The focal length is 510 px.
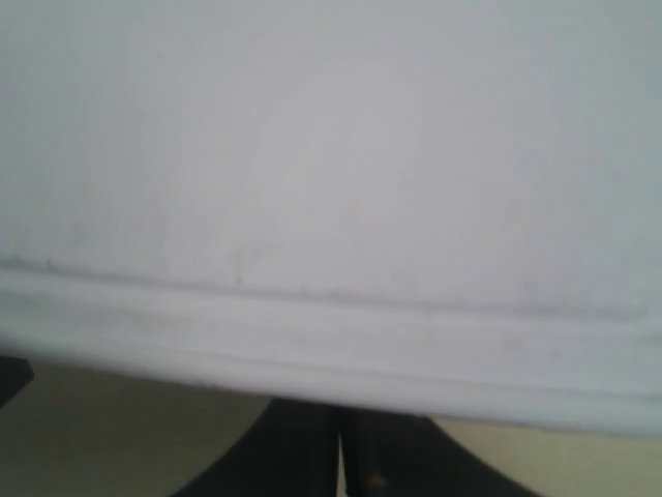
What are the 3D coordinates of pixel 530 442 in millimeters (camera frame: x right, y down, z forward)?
(54, 58, 139)

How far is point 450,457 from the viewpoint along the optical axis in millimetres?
69

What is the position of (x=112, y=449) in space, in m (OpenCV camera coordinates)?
(-0.071, 0.073, 0.169)

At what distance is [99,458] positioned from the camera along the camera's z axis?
0.170m

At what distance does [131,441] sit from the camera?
16.7cm

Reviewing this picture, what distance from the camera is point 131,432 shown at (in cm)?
16.7

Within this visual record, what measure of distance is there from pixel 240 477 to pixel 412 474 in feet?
0.071

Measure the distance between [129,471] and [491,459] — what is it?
0.373 feet

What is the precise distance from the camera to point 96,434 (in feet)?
0.559

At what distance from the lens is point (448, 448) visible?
0.071 meters

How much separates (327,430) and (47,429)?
140 mm

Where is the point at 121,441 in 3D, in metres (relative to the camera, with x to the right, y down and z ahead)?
(-0.068, 0.070, 0.168)

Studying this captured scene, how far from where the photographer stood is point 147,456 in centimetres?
16.6

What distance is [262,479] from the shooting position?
6.4 cm

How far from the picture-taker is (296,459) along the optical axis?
0.227ft
